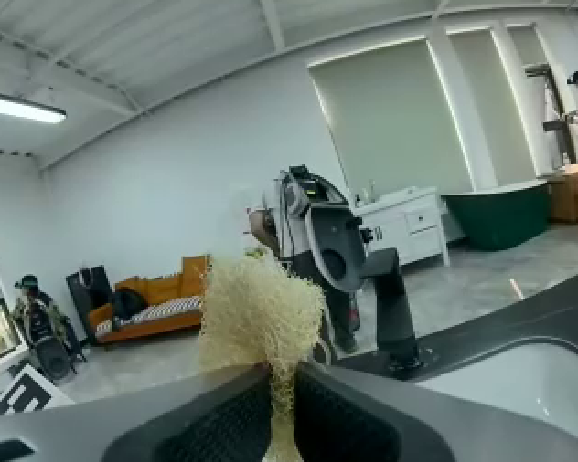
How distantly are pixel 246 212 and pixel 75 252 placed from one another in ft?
8.593

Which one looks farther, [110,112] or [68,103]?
[110,112]

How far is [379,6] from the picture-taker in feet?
8.156

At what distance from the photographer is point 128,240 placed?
3.268 m

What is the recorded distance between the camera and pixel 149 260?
3273mm

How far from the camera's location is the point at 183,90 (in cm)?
285.5

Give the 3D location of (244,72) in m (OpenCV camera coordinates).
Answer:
(-0.517, -1.845, 2.927)

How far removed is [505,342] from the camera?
1.114ft

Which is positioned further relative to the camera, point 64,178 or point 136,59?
point 64,178

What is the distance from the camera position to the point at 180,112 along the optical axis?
3034 millimetres

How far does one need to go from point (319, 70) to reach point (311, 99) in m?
0.396

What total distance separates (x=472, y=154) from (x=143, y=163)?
154.68 inches

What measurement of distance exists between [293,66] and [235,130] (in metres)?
1.000

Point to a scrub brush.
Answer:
(262, 316)

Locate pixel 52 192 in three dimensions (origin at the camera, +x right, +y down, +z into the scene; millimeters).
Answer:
(-3466, -563, 3298)

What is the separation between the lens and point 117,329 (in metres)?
2.726

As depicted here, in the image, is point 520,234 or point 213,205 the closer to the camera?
point 520,234

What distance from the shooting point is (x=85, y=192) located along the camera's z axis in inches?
128.01
